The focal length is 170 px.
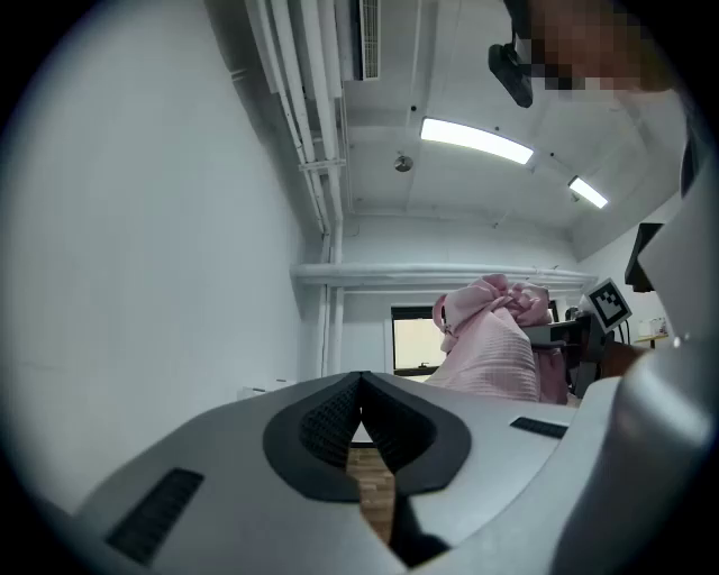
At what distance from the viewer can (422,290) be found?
217.6cm

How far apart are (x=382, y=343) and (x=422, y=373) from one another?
739 millimetres

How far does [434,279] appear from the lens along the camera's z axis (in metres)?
1.82

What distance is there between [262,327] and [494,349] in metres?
1.44

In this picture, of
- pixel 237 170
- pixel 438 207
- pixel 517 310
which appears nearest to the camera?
pixel 517 310

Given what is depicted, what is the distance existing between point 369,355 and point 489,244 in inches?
96.31

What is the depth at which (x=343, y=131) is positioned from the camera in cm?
134.8

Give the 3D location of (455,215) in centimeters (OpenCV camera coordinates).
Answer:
(154.6, -118.8, 241.1)

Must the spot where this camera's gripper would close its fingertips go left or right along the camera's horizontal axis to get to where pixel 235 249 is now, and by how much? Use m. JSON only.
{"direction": "left", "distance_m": 0.812}

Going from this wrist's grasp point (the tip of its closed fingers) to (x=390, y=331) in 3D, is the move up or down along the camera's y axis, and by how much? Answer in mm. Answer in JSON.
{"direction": "down", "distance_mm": 495}

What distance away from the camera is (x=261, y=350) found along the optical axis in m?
1.19

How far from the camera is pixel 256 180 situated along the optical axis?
3.518ft

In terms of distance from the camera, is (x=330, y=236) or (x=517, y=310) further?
(x=330, y=236)

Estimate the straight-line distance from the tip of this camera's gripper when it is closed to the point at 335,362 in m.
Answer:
1.84

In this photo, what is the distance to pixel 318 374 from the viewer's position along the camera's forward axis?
171.2cm

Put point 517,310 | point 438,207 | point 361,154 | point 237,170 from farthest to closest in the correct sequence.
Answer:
point 438,207
point 361,154
point 237,170
point 517,310

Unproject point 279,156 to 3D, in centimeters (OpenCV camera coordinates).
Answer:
(-79.7, -130.2, 133.1)

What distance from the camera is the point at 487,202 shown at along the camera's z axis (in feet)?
7.16

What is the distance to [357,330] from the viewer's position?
2.06 meters

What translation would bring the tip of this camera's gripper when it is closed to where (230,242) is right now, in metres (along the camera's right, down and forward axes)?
(-0.816, -0.344, 0.783)

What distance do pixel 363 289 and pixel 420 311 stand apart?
844mm

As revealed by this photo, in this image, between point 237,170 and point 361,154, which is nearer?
point 237,170

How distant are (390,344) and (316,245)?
1654mm

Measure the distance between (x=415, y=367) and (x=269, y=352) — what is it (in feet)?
5.83

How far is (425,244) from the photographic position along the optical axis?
88.33 inches

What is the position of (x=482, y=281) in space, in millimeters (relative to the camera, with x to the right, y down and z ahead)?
(220, -12, 266)
